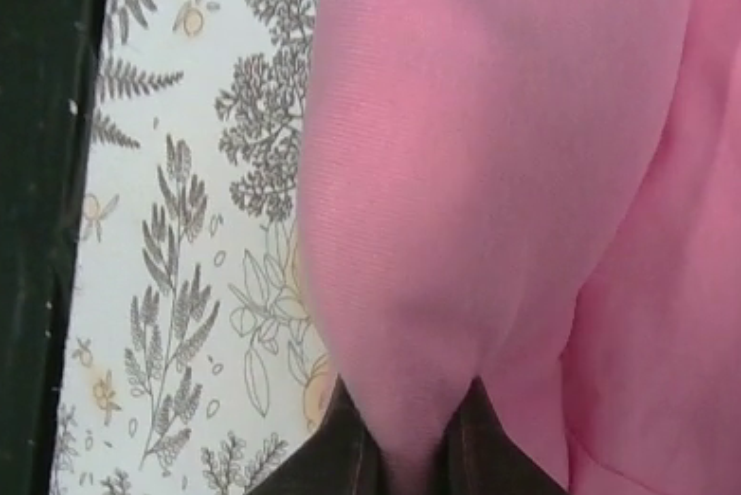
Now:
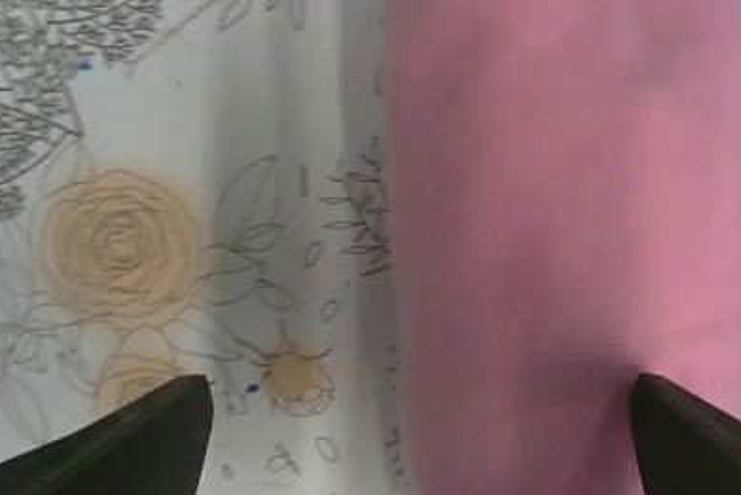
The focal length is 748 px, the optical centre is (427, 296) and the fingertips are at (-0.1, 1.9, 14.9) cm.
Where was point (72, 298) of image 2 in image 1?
[305, 298]
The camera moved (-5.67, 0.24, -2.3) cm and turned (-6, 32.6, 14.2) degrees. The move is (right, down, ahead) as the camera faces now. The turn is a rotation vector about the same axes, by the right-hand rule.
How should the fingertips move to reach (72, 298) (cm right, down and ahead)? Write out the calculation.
In image 1: (305, 298)
Lens distortion: small
Corrected for the turn = (305, 298) rotated by (6, -32.6, -14.2) degrees = (-245, 311)
Disparity in x = -245 − 72 = -317 px
Pixels from centre = -245 − 427 = -672 px
Depth = (focal length × move right − pixels from centre × move ahead) / disparity = (748 × (-5.67) − (-672) × (-2.3)) / (-317) = (-4241.16 − 1545.6) / (-317) = -5786.76 / (-317) = 18.3 cm
Right of the camera = (x − centre x) × depth / focal length = (72 − 427) × 18.3 / 748 = -8.7 cm
Down from the camera = (y − centre y) × depth / focal length = (298 − 296) × 18.3 / 748 = 0.0 cm
Offset = (right, down, depth) − fingertips = (-8.7, 0.0, 18.3) − (-0.1, 1.9, 14.9) = (-8.6, -1.9, 3.4) cm
Between the fingers? no
